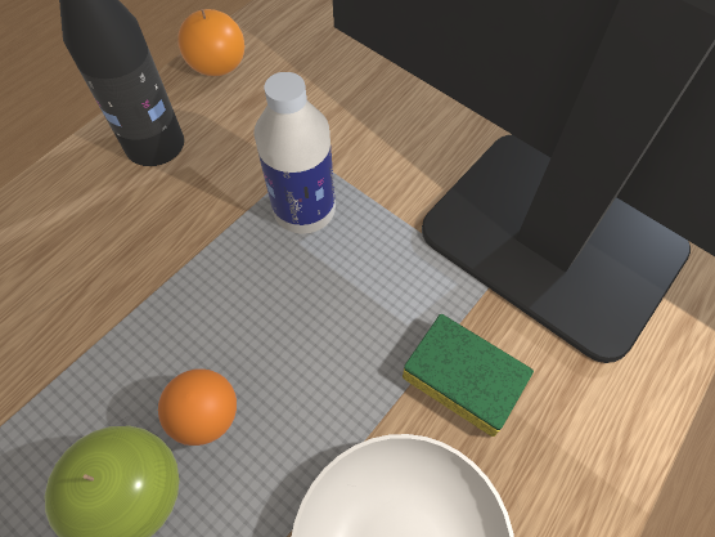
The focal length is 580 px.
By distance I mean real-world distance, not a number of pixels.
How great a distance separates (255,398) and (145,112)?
0.28m

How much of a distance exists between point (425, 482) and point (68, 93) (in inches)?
76.17

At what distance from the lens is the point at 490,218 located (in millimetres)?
550

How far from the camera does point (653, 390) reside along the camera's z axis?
1.572ft

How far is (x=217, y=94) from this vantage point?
2.119 feet

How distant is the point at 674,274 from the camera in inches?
20.41

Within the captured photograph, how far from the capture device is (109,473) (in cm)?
38.2

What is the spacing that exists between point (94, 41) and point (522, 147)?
15.75 inches

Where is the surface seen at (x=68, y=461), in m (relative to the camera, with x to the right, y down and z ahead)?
(-0.187, 0.125, 0.390)

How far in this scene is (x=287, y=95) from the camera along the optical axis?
42.9cm

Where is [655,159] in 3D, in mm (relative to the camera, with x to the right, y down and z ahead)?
(213, -78, 402)

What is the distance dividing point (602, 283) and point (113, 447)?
16.34 inches

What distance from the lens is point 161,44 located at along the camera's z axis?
6.725 feet

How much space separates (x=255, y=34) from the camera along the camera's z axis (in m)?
0.69

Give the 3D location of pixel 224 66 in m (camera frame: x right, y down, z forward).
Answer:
(-0.140, -0.215, 0.628)

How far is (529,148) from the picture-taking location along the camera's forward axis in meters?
0.59
